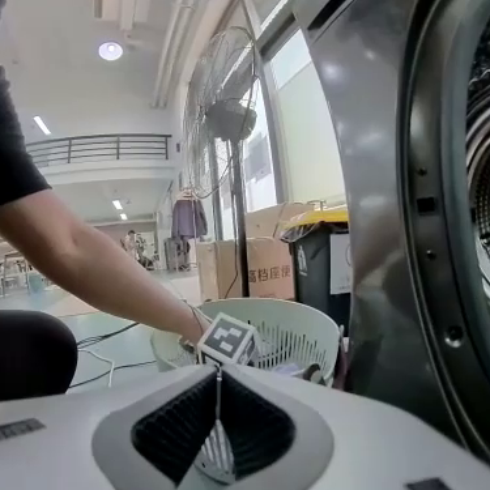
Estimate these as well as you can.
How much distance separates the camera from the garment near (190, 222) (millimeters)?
The camera is 3348mm from the garment near (190, 222).
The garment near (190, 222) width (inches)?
Approximately 22.8in.
